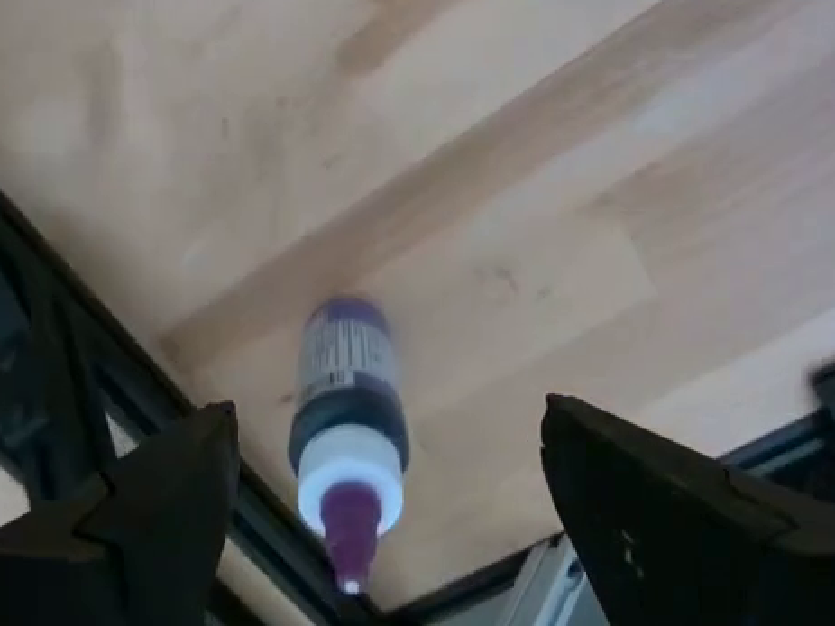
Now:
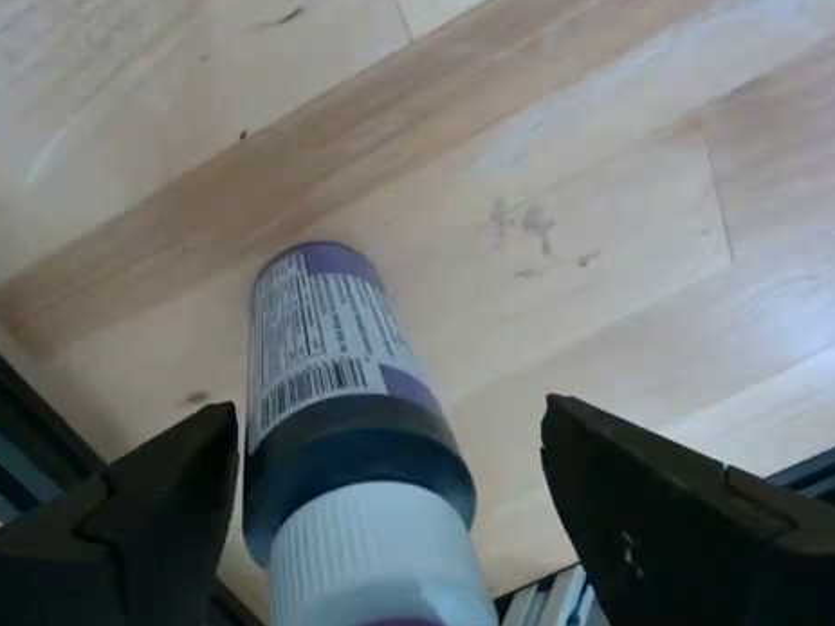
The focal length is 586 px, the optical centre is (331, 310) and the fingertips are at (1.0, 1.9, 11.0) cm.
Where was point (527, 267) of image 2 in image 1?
[501, 300]
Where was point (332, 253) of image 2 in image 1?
[348, 305]
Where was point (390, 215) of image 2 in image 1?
[401, 274]
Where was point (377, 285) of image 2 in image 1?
[376, 323]
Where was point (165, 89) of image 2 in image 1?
[256, 211]
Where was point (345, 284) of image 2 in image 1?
[348, 325]
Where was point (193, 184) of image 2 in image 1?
[274, 265]
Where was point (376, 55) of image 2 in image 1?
[385, 178]
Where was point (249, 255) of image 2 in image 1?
[307, 306]
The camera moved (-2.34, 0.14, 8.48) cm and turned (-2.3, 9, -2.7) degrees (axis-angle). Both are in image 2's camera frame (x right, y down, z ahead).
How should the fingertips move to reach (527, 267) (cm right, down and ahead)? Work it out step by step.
Match in image 1: (501, 300)
Lens distortion: small
Without the rotation = (501, 300) rotated by (2.3, -9, 2.7) degrees = (406, 283)
Parallax in x = 406 - 527 = -121 px
Pixels from centre = 406 - 331 = 75 px
Depth = (focal length · move right - pixels from centre · move ahead) / parallax = (586 · (-2.34) - 75 · 8.48) / (-121) = (-1371.24 - 636) / (-121) = -2007.24 / (-121) = 16.6 cm
Right of the camera = (x - centre x) · depth / focal length = (527 - 331) · 16.6 / 586 = 5.6 cm
Down from the camera = (y - centre y) · depth / focal length = (267 - 310) · 16.6 / 586 = -1.2 cm
From the fingertips = (right, down, depth) - fingertips = (5.6, -1.2, 16.6) - (1.0, 1.9, 11.0) = (4.6, -3.1, 5.6) cm
If I closed now, would that point be between the fingertips? no
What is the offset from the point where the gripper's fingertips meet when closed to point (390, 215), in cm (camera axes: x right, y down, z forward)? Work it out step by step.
Match in image 1: (401, 274)
Lens distortion: small
Without the rotation = (401, 274) rotated by (2.3, -9, 2.7) degrees = (311, 252)
Parallax in x = 311 - 390 = -79 px
Pixels from centre = 311 - 331 = -20 px
Depth = (focal length · move right - pixels from centre · move ahead) / parallax = (586 · (-2.34) - (-20) · 8.48) / (-79) = (-1371.24 - (-169.6)) / (-79) = -1201.64 / (-79) = 15.2 cm
Right of the camera = (x - centre x) · depth / focal length = (390 - 331) · 15.2 / 586 = 1.5 cm
Down from the camera = (y - centre y) · depth / focal length = (215 - 310) · 15.2 / 586 = -2.5 cm
From the fingertips = (right, down, depth) - fingertips = (1.5, -2.5, 15.2) - (1.0, 1.9, 11.0) = (0.5, -4.4, 4.2) cm
If I closed now, would that point be between the fingertips? no
